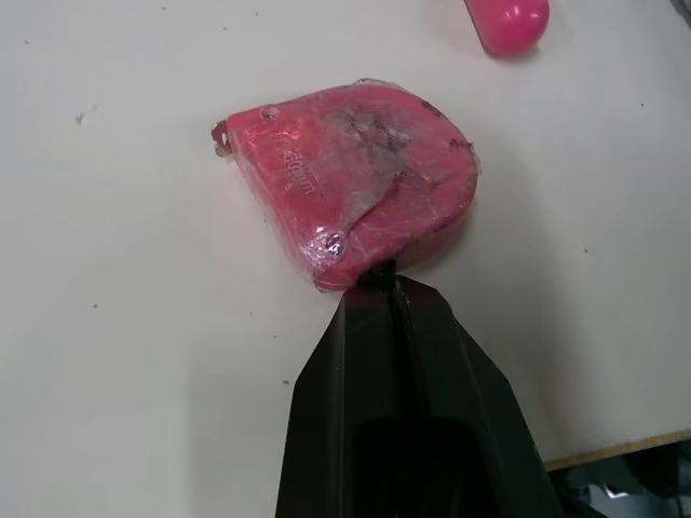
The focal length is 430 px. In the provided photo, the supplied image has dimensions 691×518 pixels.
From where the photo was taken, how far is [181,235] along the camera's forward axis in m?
0.105

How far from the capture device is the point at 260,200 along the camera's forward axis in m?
0.098

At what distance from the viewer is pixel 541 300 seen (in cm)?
11.3

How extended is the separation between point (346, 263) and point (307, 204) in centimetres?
1.5

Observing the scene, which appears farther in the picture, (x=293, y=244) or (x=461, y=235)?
(x=461, y=235)

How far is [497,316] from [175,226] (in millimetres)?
85

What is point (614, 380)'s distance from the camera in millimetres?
108

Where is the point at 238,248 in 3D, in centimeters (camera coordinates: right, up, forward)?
(-2.7, 0.2, 10.5)

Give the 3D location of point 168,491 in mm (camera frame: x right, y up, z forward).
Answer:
(-38, -49, 88)

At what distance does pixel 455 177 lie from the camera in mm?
95

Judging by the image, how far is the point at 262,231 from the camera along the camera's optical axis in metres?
0.107

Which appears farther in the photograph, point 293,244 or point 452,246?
point 452,246

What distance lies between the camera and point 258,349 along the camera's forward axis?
0.099 meters

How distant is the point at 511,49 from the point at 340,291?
109 millimetres

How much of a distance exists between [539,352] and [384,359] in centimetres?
6.1

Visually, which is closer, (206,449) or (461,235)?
(206,449)

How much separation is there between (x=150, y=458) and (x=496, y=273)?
0.094 m

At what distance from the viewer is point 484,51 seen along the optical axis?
14.7 centimetres

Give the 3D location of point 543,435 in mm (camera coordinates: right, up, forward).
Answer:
(48, -43, 101)

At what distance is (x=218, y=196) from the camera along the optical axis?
0.109 m
